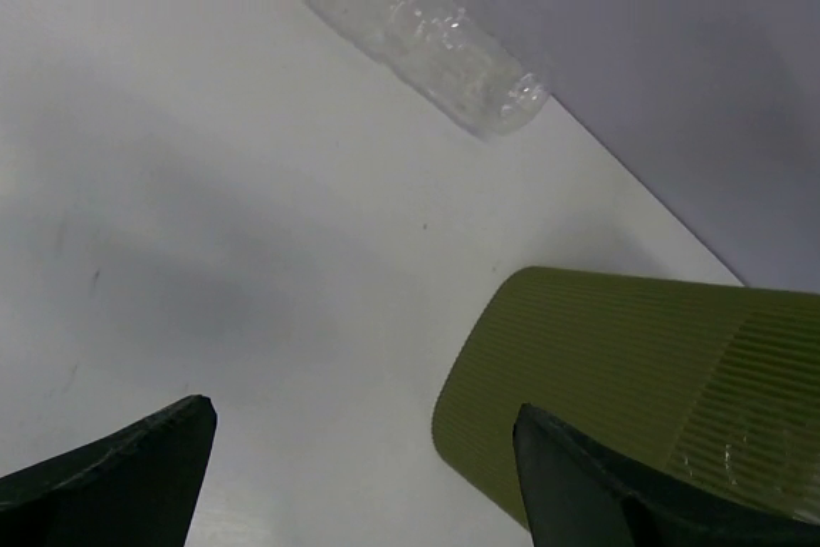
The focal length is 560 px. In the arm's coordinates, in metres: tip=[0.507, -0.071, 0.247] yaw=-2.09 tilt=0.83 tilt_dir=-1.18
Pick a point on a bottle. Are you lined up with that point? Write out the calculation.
Bottle: at (433, 46)
Spot straight below the gripper: (164, 294)
Offset right in the picture: about 0.179 m
Offset up in the picture: about 0.153 m
Picture right, in the arm's axes = (cos(yaw), sin(yaw)) = (cos(-2.09), sin(-2.09)) = (-0.496, -0.868)
Picture up, in the arm's axes = (-sin(yaw), cos(yaw)) = (0.868, -0.496)
Move = offset right * picture right + offset up * picture up = 0.179 * (-0.496, -0.868) + 0.153 * (0.868, -0.496) = (0.044, -0.231) m
Target = tip + move = (0.507, -0.071) + (0.044, -0.231) = (0.551, -0.302) m
Length of the move = sqrt(0.044^2 + (-0.231)^2) = 0.235 m
Lined up (within 0.02 m)? 0.235 >= 0.02, so no
